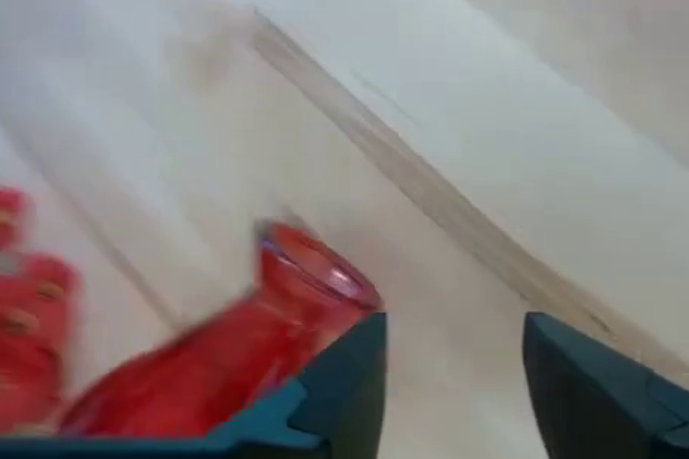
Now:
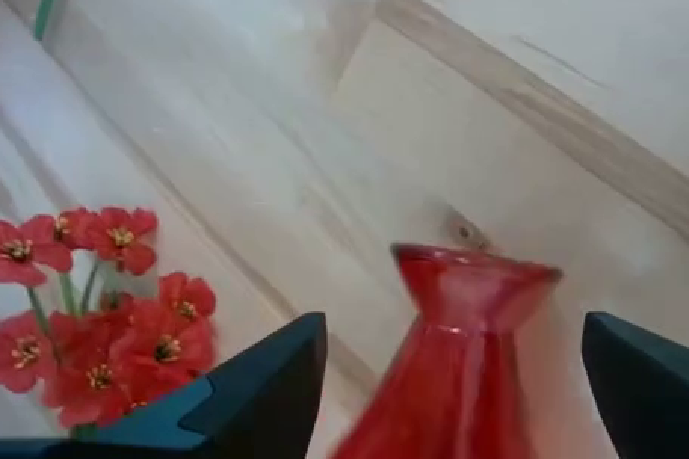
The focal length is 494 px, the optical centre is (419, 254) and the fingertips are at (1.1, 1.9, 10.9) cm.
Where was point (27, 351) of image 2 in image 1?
out of view
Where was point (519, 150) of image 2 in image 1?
[348, 171]
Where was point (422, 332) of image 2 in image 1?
[252, 303]
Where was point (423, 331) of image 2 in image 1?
[254, 302]
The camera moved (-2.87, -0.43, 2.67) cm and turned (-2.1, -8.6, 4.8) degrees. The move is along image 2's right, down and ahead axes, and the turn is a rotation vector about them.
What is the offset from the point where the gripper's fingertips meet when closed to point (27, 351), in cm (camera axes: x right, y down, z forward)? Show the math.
Same point in image 1: out of view, so can't triangulate
Depth by eye ~ 19.5 cm
Right of the camera ~ -15.7 cm
Down from the camera ~ 3.9 cm
From the fingertips = (right, down, depth) - fingertips = (-15.7, 3.9, 19.5) - (1.1, 1.9, 10.9) = (-16.8, 2.0, 8.6) cm
Between the fingers? no
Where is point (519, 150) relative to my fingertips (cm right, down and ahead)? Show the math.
Same point in image 1: (348, 171)
Lens distortion: small
Without the rotation = (348, 171) rotated by (2.1, 8.6, -4.8) degrees = (415, 156)
Disparity in x = 415 - 519 = -104 px
Pixels from centre = 415 - 419 = -4 px
Depth = (focal length * move right - pixels from centre * move ahead) / disparity = (494 * (-2.87) - (-4) * 2.67) / (-104) = (-1417.78 - (-10.68)) / (-104) = -1407.1 / (-104) = 13.5 cm
Right of the camera = (x - centre x) * depth / focal length = (519 - 419) * 13.5 / 494 = 2.7 cm
Down from the camera = (y - centre y) * depth / focal length = (150 - 254) * 13.5 / 494 = -2.8 cm
From the fingertips = (right, down, depth) - fingertips = (2.7, -2.8, 13.5) - (1.1, 1.9, 10.9) = (1.6, -4.7, 2.6) cm
Between the fingers? no
